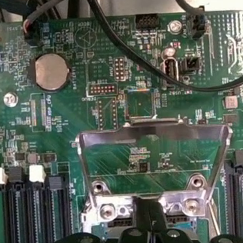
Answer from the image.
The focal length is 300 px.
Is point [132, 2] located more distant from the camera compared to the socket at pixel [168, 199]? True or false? True.
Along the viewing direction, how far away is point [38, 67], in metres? Roughly 0.166 metres from the viewpoint.
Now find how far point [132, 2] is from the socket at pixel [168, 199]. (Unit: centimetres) My estimate is 11.8 centimetres.
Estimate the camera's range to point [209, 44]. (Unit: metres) Approximately 0.171 metres.
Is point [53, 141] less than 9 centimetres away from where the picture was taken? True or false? False.
